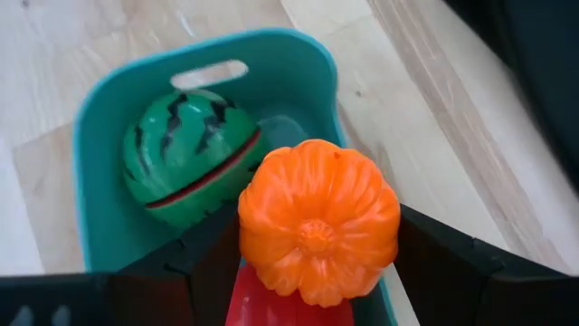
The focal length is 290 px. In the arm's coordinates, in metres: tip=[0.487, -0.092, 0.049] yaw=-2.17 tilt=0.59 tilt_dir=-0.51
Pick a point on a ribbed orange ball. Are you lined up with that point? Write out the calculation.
Ribbed orange ball: pixel (317, 221)
Where the gripper would land: (318, 216)
Gap right in the picture ≈ -0.001 m
Gap up in the picture ≈ -0.003 m
Picture right, in the arm's axes = (cos(yaw), sin(yaw)) = (cos(-2.17), sin(-2.17)) = (-0.564, -0.826)
Picture up, in the arm's axes = (-sin(yaw), cos(yaw)) = (0.826, -0.564)
Move = gap right × picture right + gap up × picture up = -0.001 × (-0.564, -0.826) + (-0.003) × (0.826, -0.564) = (-0.002, 0.003) m
New position = tip + move = (0.487, -0.092) + (-0.002, 0.003) = (0.485, -0.089) m
Distance to move = √((-0.002)² + 0.003²) = 0.004 m
Lined up (within 0.02 m)? 0.004 < 0.02, so yes
